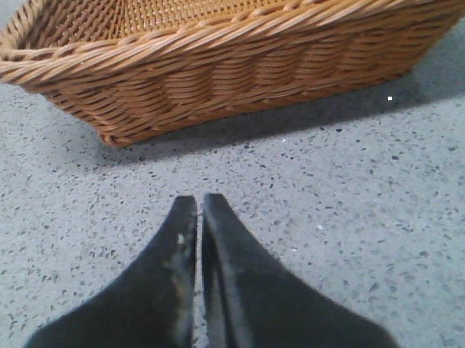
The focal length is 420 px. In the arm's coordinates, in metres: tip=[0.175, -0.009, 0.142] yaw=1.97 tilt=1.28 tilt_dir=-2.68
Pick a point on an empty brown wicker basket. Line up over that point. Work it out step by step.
Empty brown wicker basket: pixel (204, 66)
Where the gripper would land: (212, 320)
Offset right in the picture ≈ 0.004 m
Offset up in the picture ≈ 0.089 m
Picture right, in the arm's axes = (cos(yaw), sin(yaw)) = (cos(1.97), sin(1.97)) = (-0.389, 0.921)
Picture up, in the arm's axes = (-sin(yaw), cos(yaw)) = (-0.921, -0.389)
Move = offset right × picture right + offset up × picture up = 0.004 × (-0.389, 0.921) + 0.089 × (-0.921, -0.389) = (-0.084, -0.031) m
New position = tip + move = (0.175, -0.009) + (-0.084, -0.031) = (0.091, -0.040) m
Length of the move = √((-0.084)² + (-0.031)²) = 0.090 m
Lined up before moving (within 0.02 m)? 0.090 ≥ 0.02, so no
